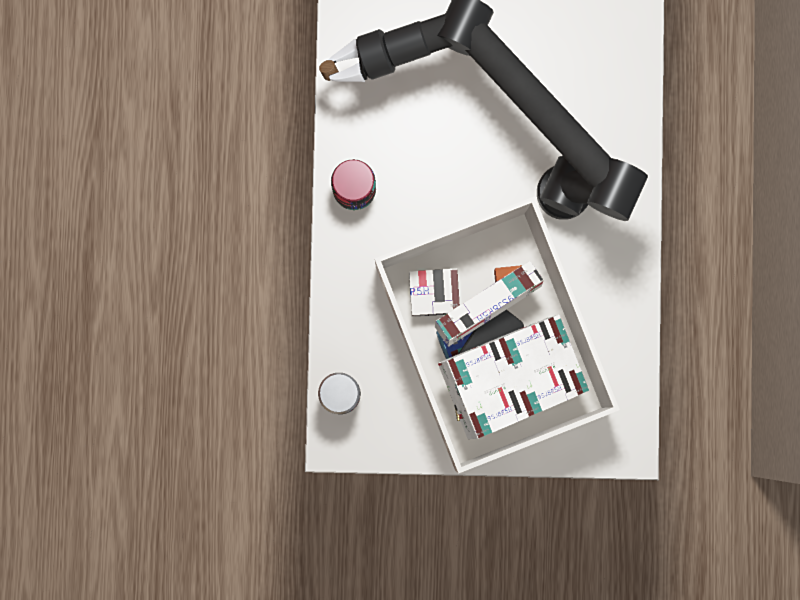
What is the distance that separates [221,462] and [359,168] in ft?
3.47

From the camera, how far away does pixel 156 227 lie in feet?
12.46

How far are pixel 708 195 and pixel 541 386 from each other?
1069 mm

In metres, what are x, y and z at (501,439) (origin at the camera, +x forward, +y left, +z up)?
(3.038, -0.186, -0.255)

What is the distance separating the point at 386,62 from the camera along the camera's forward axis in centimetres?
287.9

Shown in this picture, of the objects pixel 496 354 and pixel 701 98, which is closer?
pixel 496 354

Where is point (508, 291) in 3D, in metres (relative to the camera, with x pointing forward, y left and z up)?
(2.932, -0.192, 0.015)

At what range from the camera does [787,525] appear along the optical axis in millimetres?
3756

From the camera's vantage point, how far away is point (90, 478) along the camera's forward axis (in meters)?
3.76

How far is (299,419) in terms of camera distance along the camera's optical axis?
3767mm

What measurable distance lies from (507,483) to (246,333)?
2.242 feet

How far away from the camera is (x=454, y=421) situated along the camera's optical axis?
119.70 inches

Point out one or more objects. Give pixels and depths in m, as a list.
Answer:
- box (433, 292): 3.008 m

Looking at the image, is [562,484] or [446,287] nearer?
[446,287]

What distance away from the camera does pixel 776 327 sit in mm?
3545

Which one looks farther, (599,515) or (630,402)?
(599,515)

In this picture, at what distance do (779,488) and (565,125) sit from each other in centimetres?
133.0

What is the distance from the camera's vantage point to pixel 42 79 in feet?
12.53
